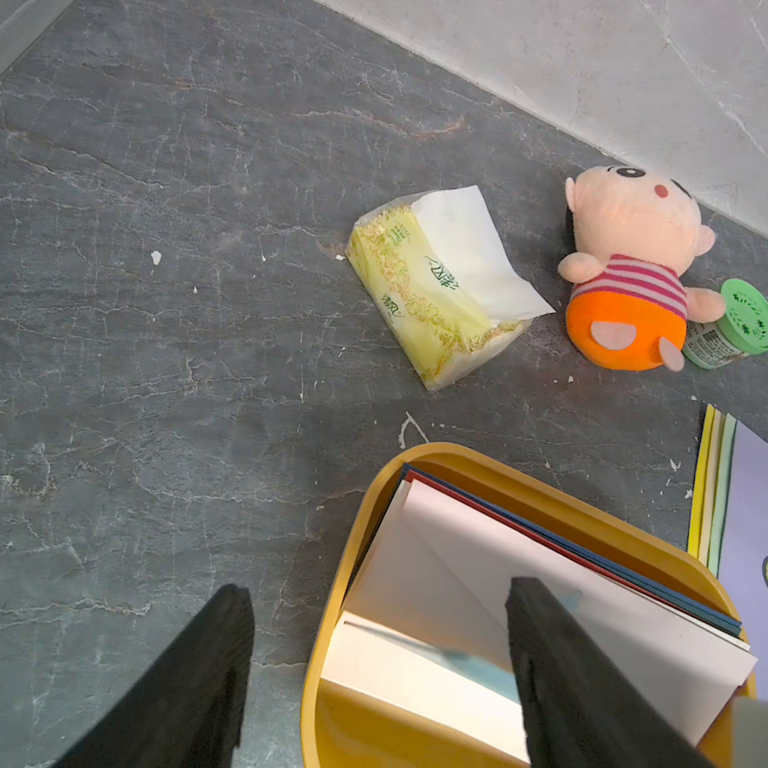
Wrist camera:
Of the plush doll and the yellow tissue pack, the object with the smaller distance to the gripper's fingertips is the yellow tissue pack.
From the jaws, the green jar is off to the right as seen in the photo.
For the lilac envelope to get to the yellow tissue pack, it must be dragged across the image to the left.
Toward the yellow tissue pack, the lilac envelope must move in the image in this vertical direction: up.
